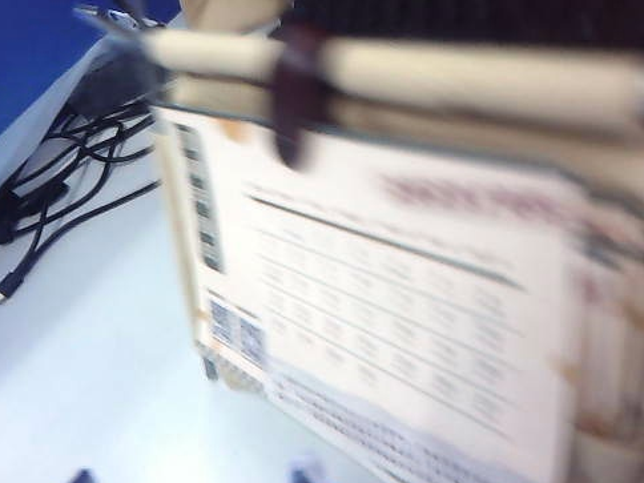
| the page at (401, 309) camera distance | 16.2 centimetres |
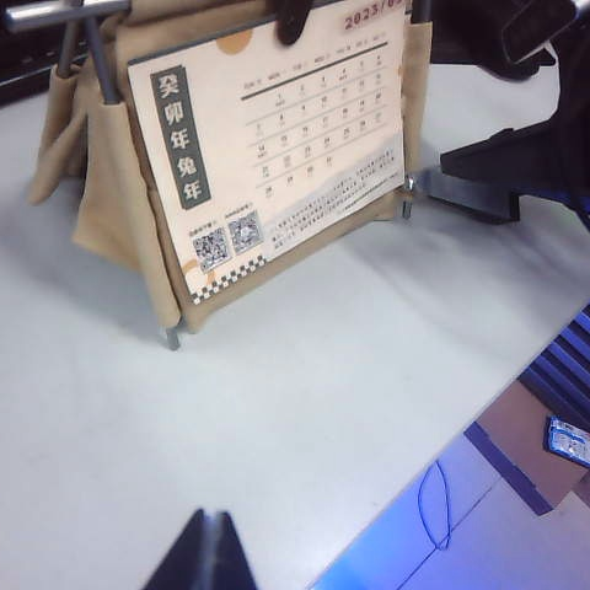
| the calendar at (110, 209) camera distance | 25.0 centimetres |
